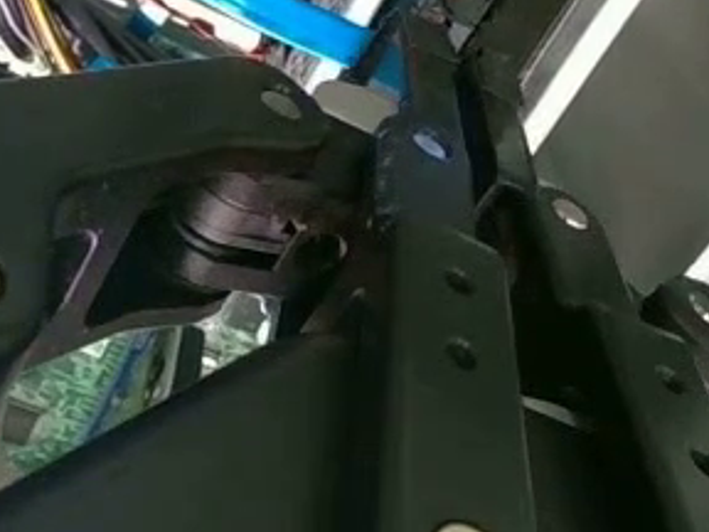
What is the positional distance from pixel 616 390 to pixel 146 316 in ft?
0.178

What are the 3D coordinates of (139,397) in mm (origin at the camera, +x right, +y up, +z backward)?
(-76, -46, -354)

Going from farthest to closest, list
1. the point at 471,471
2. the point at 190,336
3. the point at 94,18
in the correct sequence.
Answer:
the point at 190,336 → the point at 94,18 → the point at 471,471

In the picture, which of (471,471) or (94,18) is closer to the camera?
(471,471)

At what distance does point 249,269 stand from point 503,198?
0.120 ft

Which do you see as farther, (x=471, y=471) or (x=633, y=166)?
(x=633, y=166)

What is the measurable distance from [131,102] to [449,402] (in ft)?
0.143

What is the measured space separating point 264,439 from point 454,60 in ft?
0.285

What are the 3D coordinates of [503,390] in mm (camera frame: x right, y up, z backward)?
(12, -10, -82)

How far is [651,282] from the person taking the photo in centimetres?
23.5

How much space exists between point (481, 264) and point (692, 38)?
186mm

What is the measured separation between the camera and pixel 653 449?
8.4cm

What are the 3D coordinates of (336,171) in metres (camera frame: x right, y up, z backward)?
(-0.002, 0.011, -0.116)

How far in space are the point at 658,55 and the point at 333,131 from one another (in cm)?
18.3

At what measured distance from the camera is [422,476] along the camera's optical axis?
0.229 feet

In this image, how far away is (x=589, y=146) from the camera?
0.295m

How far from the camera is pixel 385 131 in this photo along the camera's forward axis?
0.119 m

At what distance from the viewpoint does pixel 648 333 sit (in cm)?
10.0

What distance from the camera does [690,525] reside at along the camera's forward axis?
77 millimetres

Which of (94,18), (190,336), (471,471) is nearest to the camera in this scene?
(471,471)

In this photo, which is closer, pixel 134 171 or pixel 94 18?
pixel 134 171

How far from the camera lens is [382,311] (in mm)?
87

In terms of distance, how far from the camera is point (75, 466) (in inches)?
2.71
